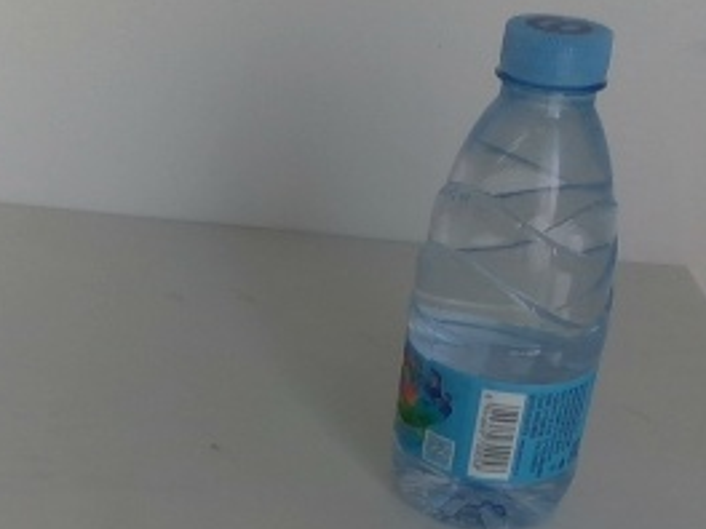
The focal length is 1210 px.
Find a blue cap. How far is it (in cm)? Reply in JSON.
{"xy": [557, 49], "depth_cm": 34.6}
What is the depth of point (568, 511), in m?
0.439
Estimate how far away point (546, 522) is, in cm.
43.2
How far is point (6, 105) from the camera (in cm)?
61.0
